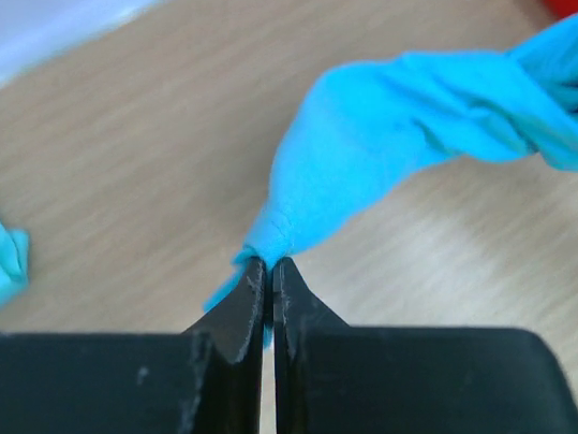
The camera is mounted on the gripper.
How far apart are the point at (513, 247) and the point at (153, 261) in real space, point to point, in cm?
42.8

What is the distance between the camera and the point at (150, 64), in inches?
20.4

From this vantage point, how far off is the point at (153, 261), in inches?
18.9

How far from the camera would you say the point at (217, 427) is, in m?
0.042

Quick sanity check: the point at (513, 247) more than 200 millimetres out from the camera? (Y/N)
Y.

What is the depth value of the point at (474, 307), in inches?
19.6

